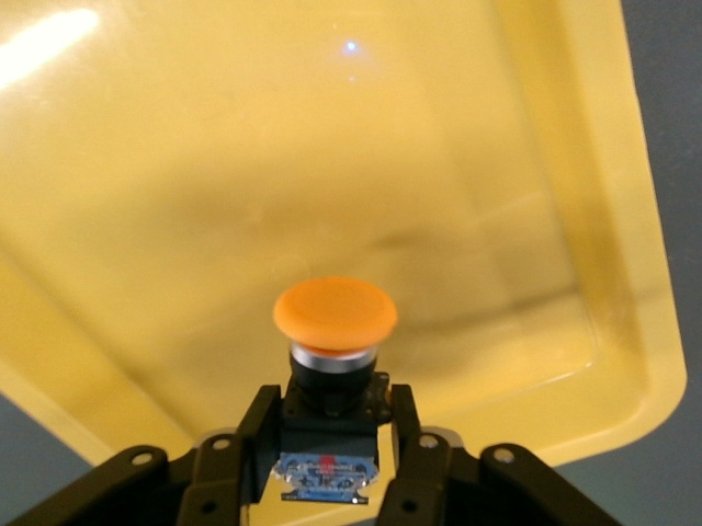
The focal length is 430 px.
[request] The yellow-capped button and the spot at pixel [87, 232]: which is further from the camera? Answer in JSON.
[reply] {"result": "spot at pixel [87, 232]"}
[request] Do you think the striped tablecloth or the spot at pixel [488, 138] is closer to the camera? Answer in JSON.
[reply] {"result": null}
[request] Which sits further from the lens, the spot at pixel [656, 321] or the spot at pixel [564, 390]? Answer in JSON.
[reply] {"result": "spot at pixel [564, 390]"}
